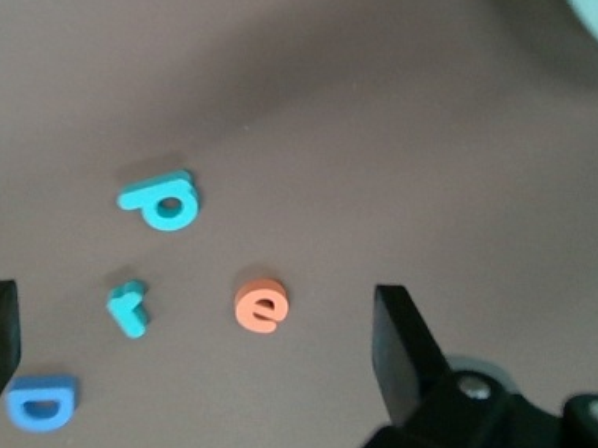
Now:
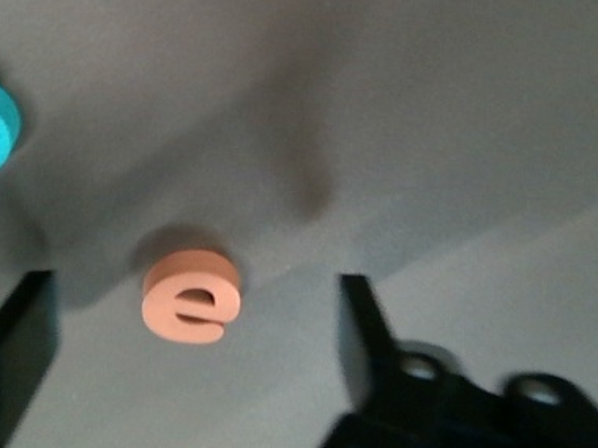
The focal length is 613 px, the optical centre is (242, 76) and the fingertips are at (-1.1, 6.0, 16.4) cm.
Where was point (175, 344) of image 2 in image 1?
[250, 332]
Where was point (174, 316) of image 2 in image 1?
[252, 314]
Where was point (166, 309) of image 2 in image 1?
[248, 310]
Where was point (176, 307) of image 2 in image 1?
[254, 309]
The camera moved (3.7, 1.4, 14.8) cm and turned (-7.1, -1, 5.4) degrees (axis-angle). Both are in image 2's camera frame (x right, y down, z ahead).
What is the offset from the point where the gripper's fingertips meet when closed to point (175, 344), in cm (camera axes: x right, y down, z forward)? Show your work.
In image 1: (250, 332)
Lens distortion: small
With the camera's turn undone = (250, 332) rotated by (7.1, 1, -5.4) degrees = (280, 245)
Parallax in x = 280 - 175 = 105 px
Pixels from centre = 280 - 242 = 38 px
Depth = (focal length * move right - pixels from centre * move ahead) / parallax = (613 * 3.7 - 38 * 14.8) / 105 = (2268.1 - 562.4) / 105 = 1705.7 / 105 = 16.2 cm
Right of the camera = (x - centre x) * depth / focal length = (175 - 242) * 16.2 / 613 = -1.8 cm
Down from the camera = (y - centre y) * depth / focal length = (344 - 76) * 16.2 / 613 = 7.1 cm
From the fingertips = (right, down, depth) - fingertips = (-1.8, 7.1, 16.2) - (-1.1, 6.0, 16.4) = (-0.7, 1.1, -0.2) cm
Is that point where the fingertips would close? maybe
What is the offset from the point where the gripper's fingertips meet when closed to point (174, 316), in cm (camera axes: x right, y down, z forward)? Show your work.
In image 1: (252, 314)
Lens distortion: small
With the camera's turn undone = (252, 314) rotated by (7.1, 1, -5.4) degrees = (280, 228)
Parallax in x = 280 - 174 = 106 px
Pixels from centre = 280 - 242 = 38 px
Depth = (focal length * move right - pixels from centre * move ahead) / parallax = (613 * 3.7 - 38 * 14.8) / 106 = (2268.1 - 562.4) / 106 = 1705.7 / 106 = 16.1 cm
Right of the camera = (x - centre x) * depth / focal length = (174 - 242) * 16.1 / 613 = -1.8 cm
Down from the camera = (y - centre y) * depth / focal length = (316 - 76) * 16.1 / 613 = 6.3 cm
From the fingertips = (right, down, depth) - fingertips = (-1.8, 6.3, 16.1) - (-1.1, 6.0, 16.4) = (-0.7, 0.3, -0.3) cm
Is that point where the fingertips would close? yes
